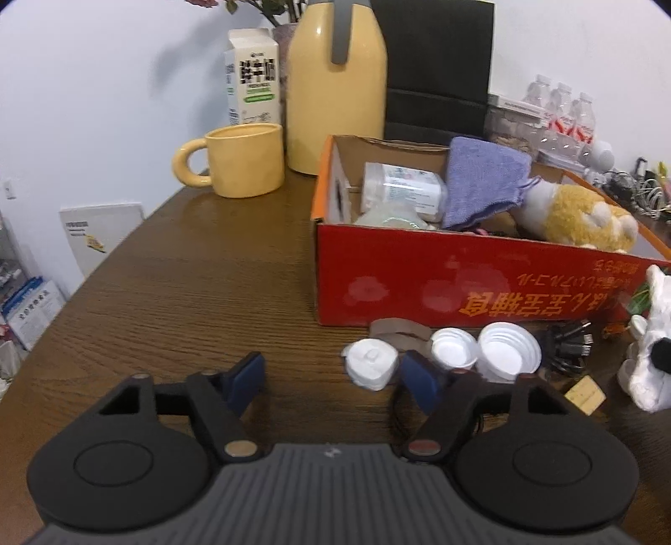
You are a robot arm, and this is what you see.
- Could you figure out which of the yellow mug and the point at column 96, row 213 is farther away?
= point at column 96, row 213
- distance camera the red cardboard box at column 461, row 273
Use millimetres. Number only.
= 159
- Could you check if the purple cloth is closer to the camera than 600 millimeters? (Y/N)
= Y
